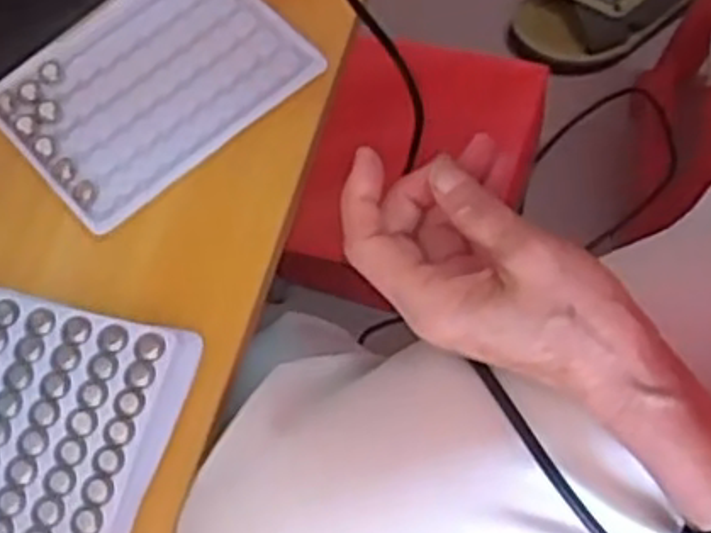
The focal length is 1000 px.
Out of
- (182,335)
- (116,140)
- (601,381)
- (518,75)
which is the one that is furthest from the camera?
(518,75)

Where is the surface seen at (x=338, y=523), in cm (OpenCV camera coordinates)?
(-0.6, 9.1, 35.6)

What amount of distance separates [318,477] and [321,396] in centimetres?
4.3

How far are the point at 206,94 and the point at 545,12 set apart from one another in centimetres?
66.0

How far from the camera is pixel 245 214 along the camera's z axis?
0.434 metres

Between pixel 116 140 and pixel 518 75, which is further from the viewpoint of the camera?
pixel 518 75

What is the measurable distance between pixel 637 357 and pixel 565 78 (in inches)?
28.89

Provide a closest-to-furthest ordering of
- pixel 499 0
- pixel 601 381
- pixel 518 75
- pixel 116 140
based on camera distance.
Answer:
pixel 601 381, pixel 116 140, pixel 518 75, pixel 499 0

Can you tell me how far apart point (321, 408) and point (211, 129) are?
0.140 meters

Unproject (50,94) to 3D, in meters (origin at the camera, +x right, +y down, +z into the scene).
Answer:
(-0.137, -0.077, 0.457)

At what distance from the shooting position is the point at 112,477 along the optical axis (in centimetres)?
37.6

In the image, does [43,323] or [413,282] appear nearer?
[413,282]

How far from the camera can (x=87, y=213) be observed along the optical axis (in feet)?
1.409

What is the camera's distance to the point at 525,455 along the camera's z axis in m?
0.368

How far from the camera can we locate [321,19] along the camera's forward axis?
471 mm

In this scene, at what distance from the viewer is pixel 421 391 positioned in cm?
38.2

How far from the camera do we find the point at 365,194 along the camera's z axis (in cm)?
38.8

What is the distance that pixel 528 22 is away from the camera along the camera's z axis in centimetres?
103.3

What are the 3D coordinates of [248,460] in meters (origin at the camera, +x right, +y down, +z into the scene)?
(-0.039, 0.070, 0.365)

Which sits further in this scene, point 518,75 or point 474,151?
point 518,75

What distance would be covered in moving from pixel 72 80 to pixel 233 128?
0.081m

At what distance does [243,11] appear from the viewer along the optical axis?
474 mm

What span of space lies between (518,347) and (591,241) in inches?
19.56
